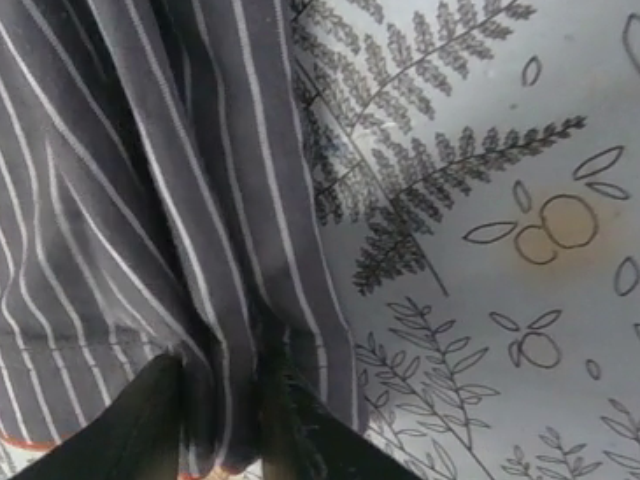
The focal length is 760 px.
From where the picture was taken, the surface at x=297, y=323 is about 14.8 cm away.
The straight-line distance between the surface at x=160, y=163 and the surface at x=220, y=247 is 1.9 cm.
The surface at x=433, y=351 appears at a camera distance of 14.2 cm.
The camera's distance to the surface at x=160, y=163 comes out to 13.4 cm.
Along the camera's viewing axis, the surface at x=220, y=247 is 13.9 cm out.
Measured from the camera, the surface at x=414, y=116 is 12.4 cm away.
